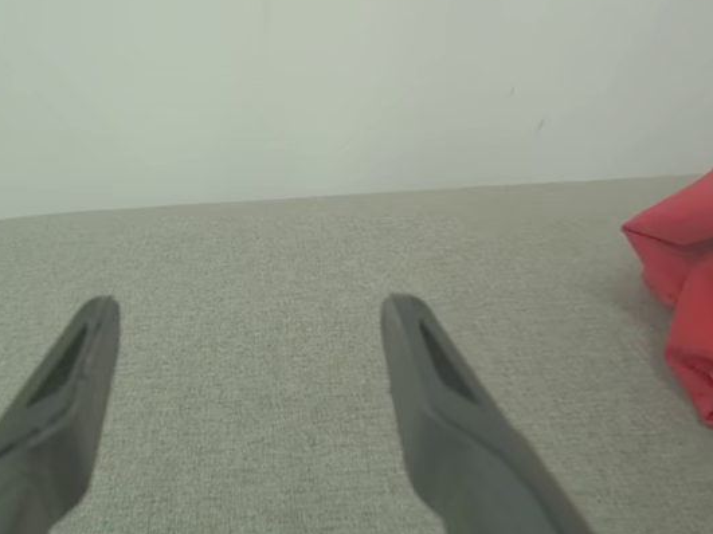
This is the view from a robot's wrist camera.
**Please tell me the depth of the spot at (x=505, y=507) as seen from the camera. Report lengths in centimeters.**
7.7

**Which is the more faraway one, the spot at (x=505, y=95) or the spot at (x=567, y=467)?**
spot at (x=505, y=95)

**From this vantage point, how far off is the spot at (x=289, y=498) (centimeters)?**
25.0

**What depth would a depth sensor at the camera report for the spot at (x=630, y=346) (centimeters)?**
33.5

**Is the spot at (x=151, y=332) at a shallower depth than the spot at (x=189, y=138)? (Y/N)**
Y

